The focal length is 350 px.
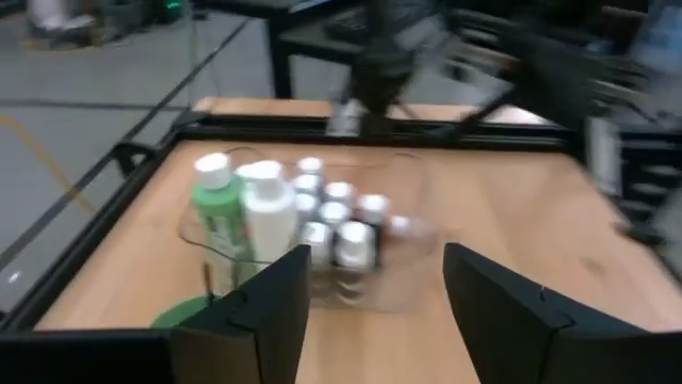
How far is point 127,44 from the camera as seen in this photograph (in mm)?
3572

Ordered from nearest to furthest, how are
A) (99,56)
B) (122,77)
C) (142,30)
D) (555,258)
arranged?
(555,258) → (122,77) → (99,56) → (142,30)

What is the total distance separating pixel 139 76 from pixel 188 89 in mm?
610

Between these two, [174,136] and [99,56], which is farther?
[99,56]

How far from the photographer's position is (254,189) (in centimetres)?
30.2

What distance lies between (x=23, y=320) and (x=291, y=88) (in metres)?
0.855

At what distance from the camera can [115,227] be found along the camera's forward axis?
0.472 m

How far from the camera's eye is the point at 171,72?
3.015 metres

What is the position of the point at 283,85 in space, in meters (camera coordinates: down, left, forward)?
(-0.339, 0.183, 1.060)

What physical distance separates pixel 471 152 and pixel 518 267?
25.9 cm

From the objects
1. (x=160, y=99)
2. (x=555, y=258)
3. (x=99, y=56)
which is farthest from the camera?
(x=99, y=56)

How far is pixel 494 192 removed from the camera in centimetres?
54.1

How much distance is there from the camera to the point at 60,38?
3.468m

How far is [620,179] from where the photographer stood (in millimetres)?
651

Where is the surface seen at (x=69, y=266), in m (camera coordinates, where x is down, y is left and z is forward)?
(0.082, 0.323, 0.403)

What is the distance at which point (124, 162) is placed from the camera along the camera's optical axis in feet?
1.928

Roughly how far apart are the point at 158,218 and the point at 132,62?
11.377 ft

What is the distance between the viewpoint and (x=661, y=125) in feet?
2.163

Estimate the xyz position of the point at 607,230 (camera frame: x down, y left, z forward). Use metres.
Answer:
(0.048, -0.370, 0.478)

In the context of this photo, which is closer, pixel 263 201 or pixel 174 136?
pixel 263 201

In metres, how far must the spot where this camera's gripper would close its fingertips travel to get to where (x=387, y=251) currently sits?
0.344

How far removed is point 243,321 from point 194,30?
4.506 m

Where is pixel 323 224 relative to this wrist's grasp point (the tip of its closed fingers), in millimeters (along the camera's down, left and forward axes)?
(8, 30, 228)

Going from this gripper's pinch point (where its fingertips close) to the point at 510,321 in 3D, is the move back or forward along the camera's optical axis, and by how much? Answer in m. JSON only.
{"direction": "back", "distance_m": 0.039}

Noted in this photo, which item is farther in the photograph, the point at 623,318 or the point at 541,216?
the point at 541,216

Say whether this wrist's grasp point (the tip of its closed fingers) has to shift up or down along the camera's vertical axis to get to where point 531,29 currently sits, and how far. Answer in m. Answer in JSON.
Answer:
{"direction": "up", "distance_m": 0.159}

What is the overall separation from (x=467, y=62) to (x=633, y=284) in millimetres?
348
